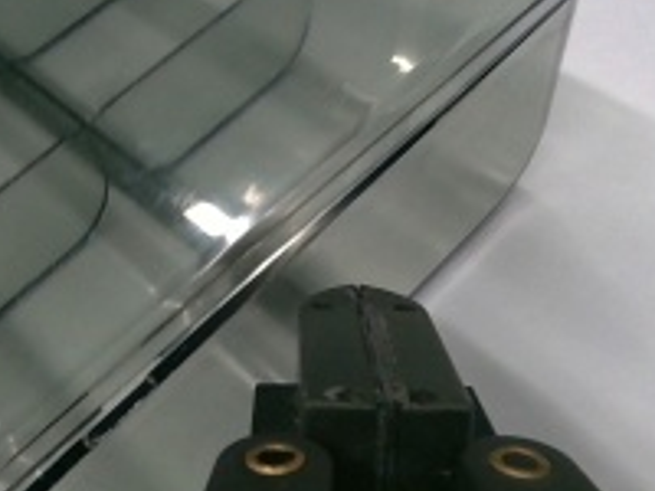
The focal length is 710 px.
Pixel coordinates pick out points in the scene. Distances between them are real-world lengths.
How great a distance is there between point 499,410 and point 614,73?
0.086m

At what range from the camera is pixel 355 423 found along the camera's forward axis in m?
0.073

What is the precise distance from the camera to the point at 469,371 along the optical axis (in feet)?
0.424

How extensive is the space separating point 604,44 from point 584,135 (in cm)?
2.9

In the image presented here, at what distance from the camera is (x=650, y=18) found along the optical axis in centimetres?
17.5

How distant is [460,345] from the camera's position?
0.435ft

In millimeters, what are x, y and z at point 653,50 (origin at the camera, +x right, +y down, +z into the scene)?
(74, -44, 169)

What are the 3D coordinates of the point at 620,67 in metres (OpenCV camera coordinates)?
(0.066, -0.040, 0.167)

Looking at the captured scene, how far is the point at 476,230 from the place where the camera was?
0.480ft

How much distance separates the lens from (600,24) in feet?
0.575

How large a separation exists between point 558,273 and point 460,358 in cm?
2.6

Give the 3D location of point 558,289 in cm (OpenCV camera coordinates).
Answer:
(4.3, 0.9, 13.7)

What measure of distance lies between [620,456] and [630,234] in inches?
1.78

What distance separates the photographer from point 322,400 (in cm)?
7.3

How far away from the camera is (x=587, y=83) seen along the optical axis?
0.165 metres

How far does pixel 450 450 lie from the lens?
7.3cm
